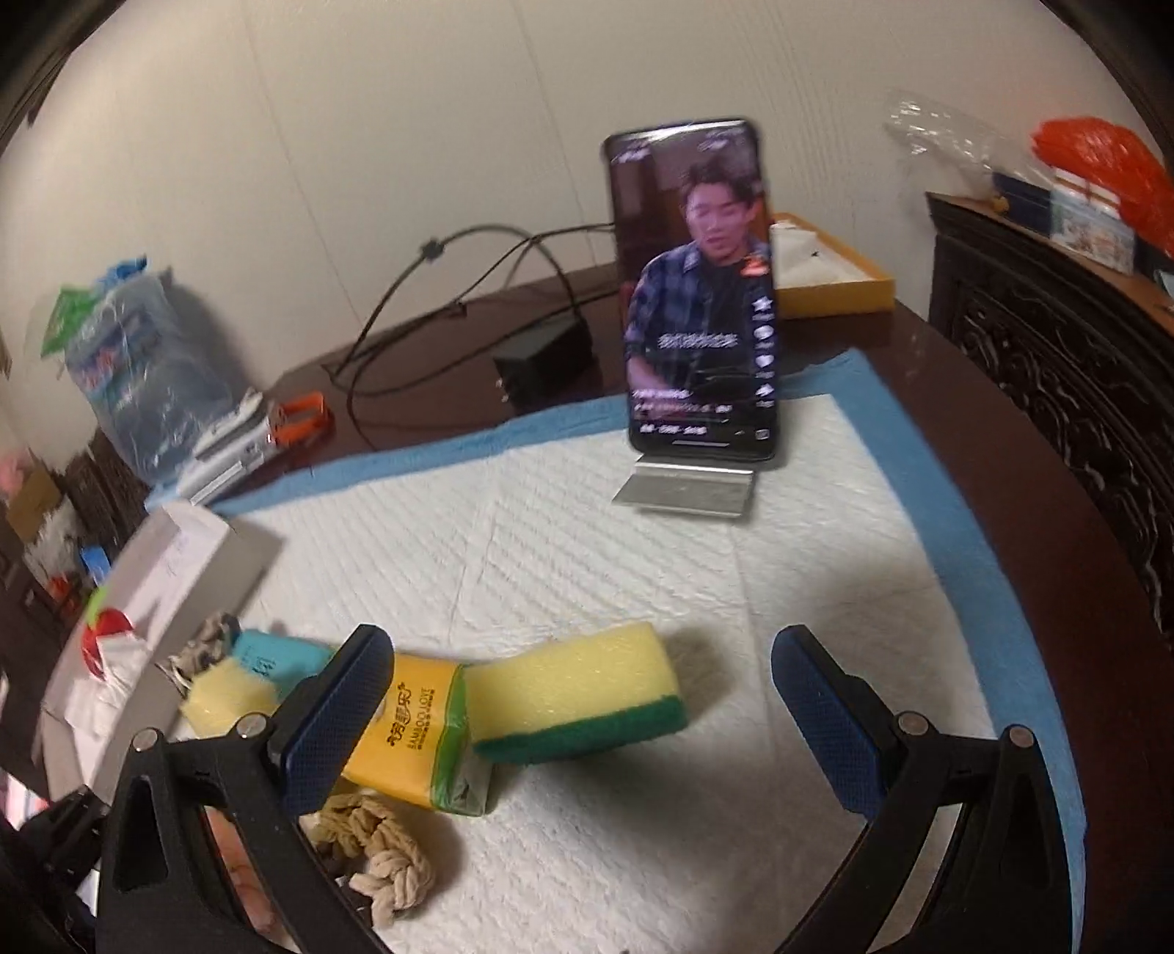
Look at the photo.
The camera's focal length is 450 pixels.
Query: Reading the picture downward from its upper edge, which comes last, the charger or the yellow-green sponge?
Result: the yellow-green sponge
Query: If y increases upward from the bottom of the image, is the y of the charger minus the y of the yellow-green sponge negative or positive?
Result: positive
